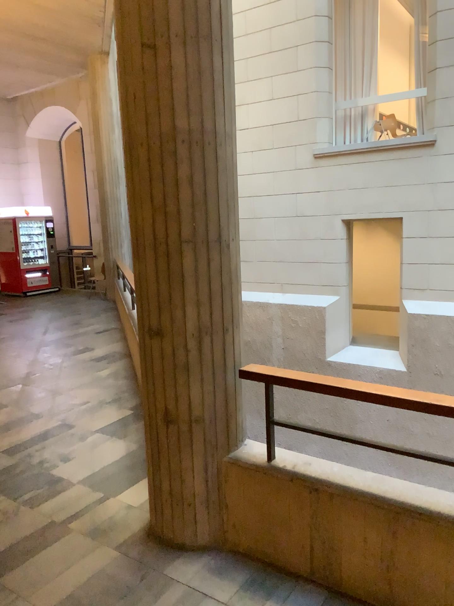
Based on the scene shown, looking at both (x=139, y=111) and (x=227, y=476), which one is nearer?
(x=139, y=111)

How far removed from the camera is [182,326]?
234 centimetres

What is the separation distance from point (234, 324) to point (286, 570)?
1.17 meters

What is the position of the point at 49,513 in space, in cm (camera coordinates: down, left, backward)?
(123, 100, -285)

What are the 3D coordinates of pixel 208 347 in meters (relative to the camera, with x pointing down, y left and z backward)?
(0.24, 0.08, -2.38)

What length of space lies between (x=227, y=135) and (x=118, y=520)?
6.91ft

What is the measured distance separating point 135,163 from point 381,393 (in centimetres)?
149

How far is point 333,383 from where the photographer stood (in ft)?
7.17

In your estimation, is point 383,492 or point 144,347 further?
point 144,347

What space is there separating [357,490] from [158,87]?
1910 mm

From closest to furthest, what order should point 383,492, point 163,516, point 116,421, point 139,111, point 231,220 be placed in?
point 383,492
point 139,111
point 231,220
point 163,516
point 116,421

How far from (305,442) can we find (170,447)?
0.66 m

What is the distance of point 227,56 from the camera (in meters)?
2.33

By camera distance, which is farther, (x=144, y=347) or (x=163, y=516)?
(x=163, y=516)

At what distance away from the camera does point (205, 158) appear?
223cm

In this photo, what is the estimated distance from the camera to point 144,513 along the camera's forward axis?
2.81m

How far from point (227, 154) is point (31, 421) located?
9.65 ft

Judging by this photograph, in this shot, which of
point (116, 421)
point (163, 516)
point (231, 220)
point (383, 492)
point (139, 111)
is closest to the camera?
point (383, 492)

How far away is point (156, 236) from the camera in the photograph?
2.28 meters

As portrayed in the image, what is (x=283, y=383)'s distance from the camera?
232 centimetres

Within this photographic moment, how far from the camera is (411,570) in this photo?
6.57 ft

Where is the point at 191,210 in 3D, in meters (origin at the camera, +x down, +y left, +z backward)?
(-0.38, 0.15, -2.25)

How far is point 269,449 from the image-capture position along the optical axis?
7.96ft
